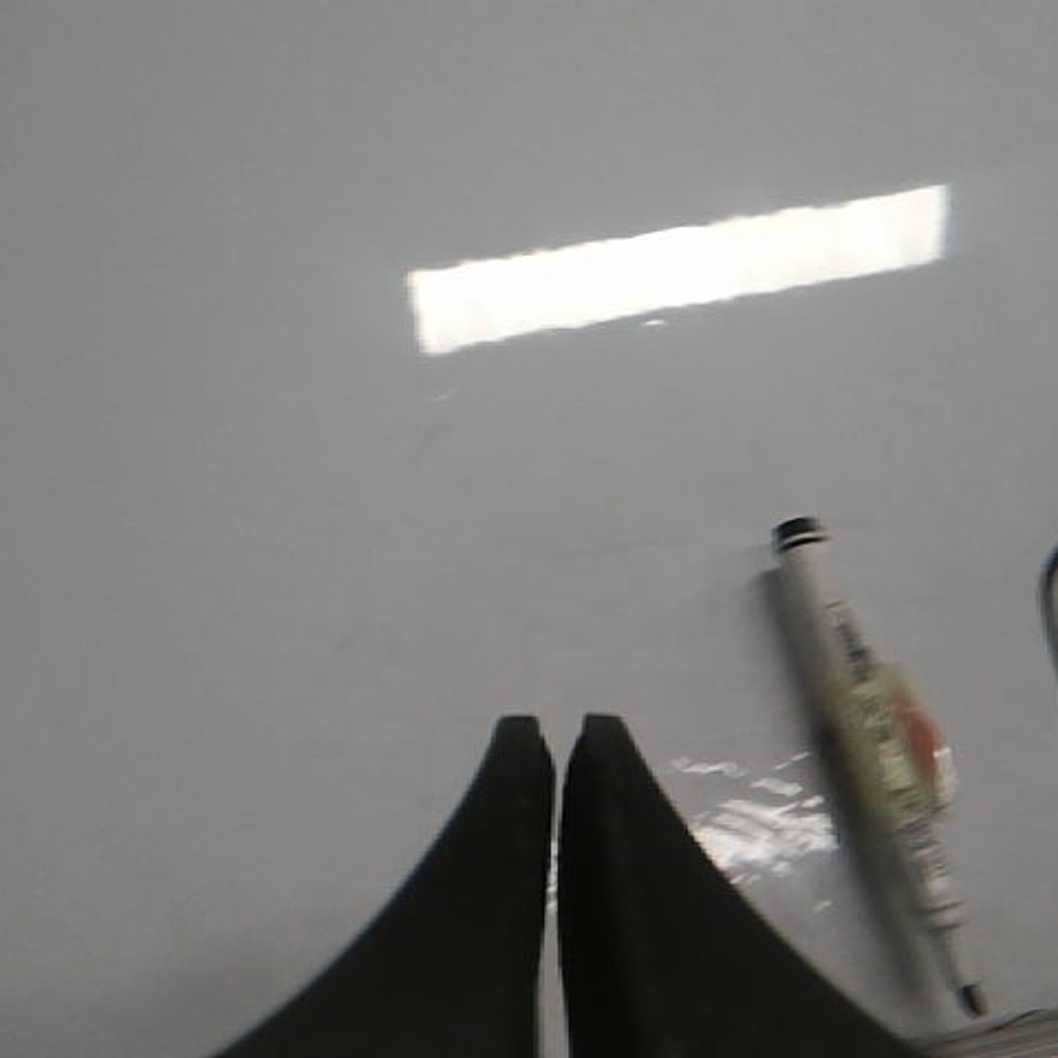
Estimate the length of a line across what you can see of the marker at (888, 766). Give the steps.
Real span ~ 3.0 cm
Opposite edges: (851, 784), (942, 740)
Apparent span = sqrt((942 - 851)**2 + (784 - 740)**2) = 101 px
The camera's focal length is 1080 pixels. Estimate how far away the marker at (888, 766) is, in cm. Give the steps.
Depth = focal length * real span / apparent span = 1080 * 3.0 / 101 = 32.1 cm
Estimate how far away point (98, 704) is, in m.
0.32
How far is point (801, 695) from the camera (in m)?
0.34
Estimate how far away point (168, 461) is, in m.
0.34
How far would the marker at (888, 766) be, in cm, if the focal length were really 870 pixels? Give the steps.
Depth = focal length * real span / apparent span = 870 * 3.0 / 101 = 25.8 cm
